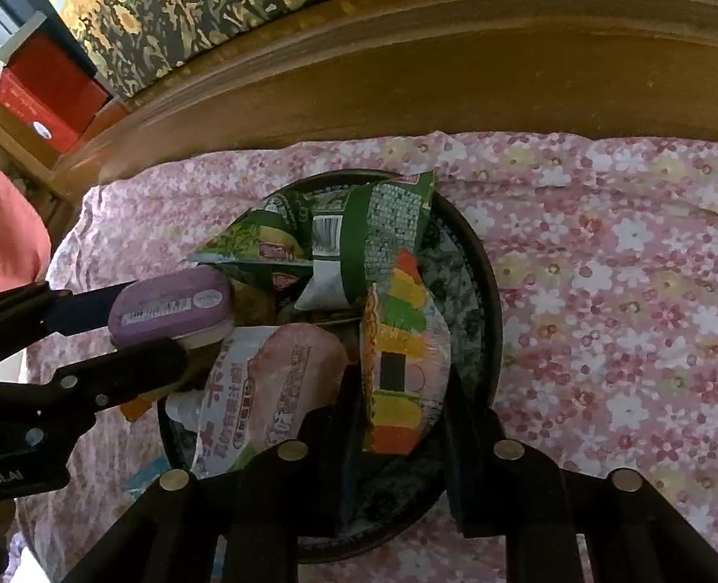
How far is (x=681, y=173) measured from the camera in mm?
98

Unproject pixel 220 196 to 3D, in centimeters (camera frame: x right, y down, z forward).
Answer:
(-9.5, -6.2, 24.7)

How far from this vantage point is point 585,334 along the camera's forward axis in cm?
11.5

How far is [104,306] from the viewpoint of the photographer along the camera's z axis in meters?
0.16

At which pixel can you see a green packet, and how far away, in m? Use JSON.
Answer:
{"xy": [364, 236], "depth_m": 0.133}

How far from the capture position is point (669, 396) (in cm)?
9.2

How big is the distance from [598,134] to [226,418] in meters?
0.18

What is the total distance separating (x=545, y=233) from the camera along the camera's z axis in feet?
0.42

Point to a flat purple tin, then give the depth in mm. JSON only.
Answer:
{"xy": [170, 309], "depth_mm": 143}

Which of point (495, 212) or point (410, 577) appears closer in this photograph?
point (410, 577)

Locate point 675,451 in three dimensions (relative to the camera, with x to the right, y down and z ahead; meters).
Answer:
(0.096, 0.052, 0.084)

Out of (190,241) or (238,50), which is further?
(190,241)

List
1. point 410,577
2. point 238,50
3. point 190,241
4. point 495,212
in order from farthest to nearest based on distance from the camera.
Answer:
point 190,241 → point 238,50 → point 495,212 → point 410,577

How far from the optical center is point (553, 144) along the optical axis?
0.13 meters

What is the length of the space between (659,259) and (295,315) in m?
0.14

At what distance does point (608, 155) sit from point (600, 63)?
3.5 centimetres

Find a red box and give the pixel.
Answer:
(46, 98)

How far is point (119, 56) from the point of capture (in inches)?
9.83

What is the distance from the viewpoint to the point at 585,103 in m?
0.11

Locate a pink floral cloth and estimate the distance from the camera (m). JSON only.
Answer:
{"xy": [687, 326], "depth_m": 0.095}

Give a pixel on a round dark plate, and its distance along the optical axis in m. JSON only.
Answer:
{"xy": [481, 268], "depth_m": 0.129}

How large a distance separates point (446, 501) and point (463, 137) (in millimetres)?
142

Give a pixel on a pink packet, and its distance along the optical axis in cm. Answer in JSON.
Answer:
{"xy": [275, 376], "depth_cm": 13.0}
